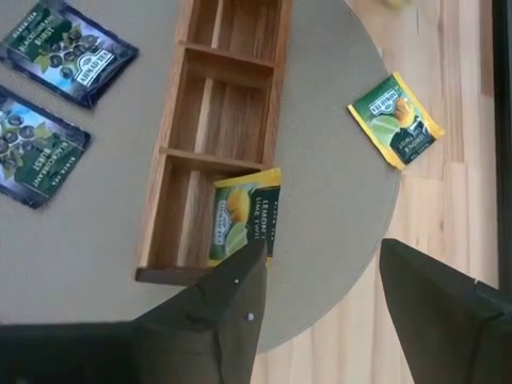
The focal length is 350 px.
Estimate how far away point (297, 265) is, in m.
0.286
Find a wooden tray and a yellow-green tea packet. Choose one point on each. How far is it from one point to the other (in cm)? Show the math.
Wooden tray: at (216, 144), depth: about 27.5 cm
Yellow-green tea packet: at (246, 195), depth: about 23.3 cm
Difference across the image: about 5.1 cm
Depth difference = 27.5 - 23.3 = 4.2 cm
Straight-line distance = sqrt(difference across the image^2 + depth difference^2) = sqrt(5.1^2 + 4.2^2) = 6.6 cm
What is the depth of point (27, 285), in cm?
23.6
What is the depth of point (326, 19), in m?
0.324
